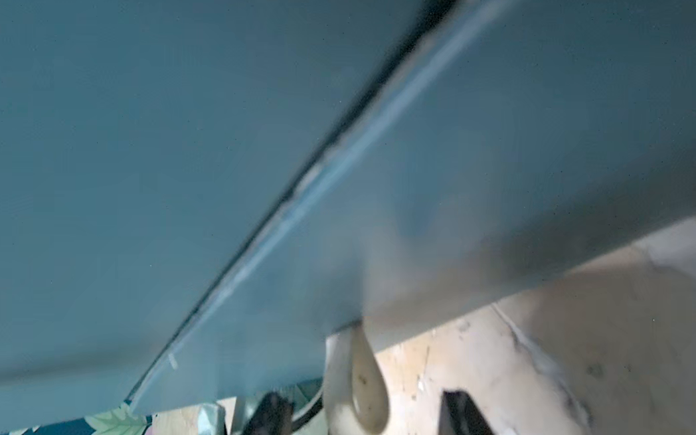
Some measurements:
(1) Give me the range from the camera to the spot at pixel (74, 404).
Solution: It's about 14.0 centimetres away.
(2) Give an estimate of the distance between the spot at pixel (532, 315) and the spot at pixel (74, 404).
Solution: Roughly 13.3 centimetres in a straight line.
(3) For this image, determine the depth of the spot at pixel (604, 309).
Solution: Looks like 9.4 centimetres.
